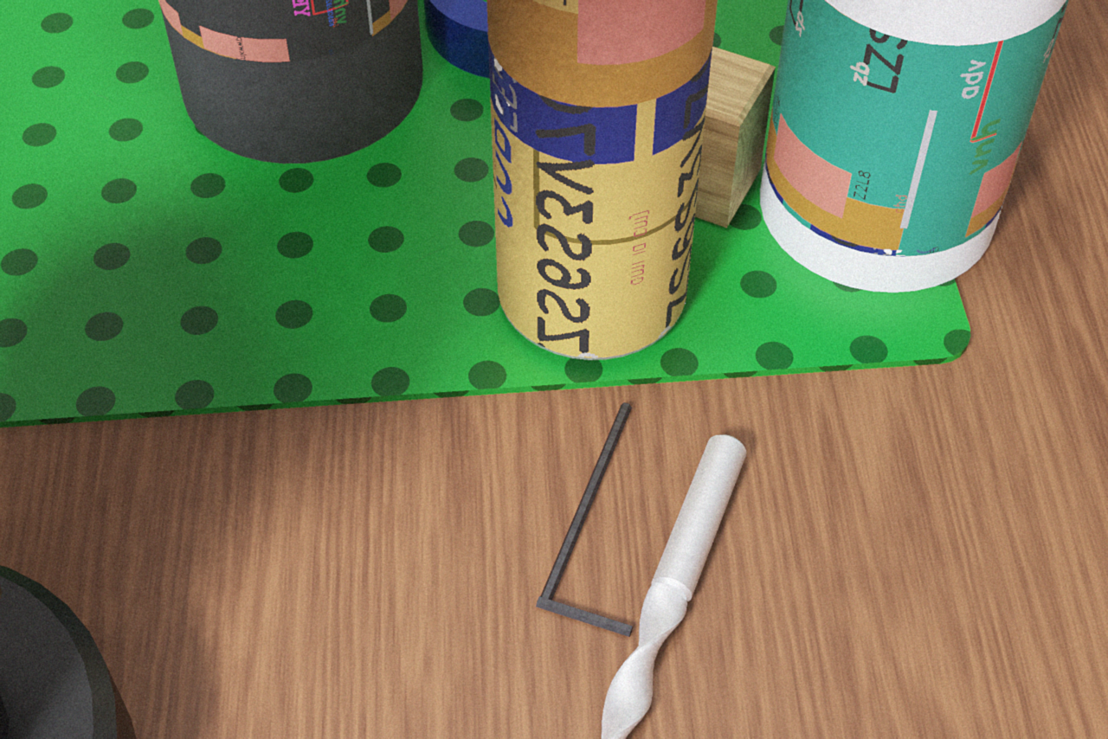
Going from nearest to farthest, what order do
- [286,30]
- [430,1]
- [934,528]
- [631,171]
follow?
[631,171], [934,528], [286,30], [430,1]

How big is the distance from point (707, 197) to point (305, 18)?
0.124m

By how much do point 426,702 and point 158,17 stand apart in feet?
0.864

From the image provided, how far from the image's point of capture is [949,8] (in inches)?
14.73

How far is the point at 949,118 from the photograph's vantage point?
401 millimetres

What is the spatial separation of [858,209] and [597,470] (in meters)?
0.100

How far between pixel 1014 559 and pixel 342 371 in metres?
0.183

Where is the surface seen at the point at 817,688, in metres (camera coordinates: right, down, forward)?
(0.063, 0.076, 0.381)

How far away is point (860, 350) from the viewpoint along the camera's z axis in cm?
44.1

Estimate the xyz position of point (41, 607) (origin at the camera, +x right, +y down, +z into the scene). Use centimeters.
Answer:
(-11.3, 5.3, 35.4)

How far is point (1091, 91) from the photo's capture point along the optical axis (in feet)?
1.670

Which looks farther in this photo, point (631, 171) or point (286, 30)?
point (286, 30)

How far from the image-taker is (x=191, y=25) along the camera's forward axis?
45.2cm

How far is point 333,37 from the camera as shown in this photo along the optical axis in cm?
45.1

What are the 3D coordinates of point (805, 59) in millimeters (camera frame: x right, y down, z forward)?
(65, -80, 412)

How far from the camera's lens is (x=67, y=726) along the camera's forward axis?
0.337 metres

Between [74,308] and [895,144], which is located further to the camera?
[74,308]

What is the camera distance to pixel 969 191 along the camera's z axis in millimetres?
426

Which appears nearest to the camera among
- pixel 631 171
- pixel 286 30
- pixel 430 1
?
pixel 631 171

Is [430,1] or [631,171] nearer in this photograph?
[631,171]

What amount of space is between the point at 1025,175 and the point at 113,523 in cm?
28.4

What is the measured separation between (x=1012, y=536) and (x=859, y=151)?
106mm

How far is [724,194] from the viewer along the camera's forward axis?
457 millimetres
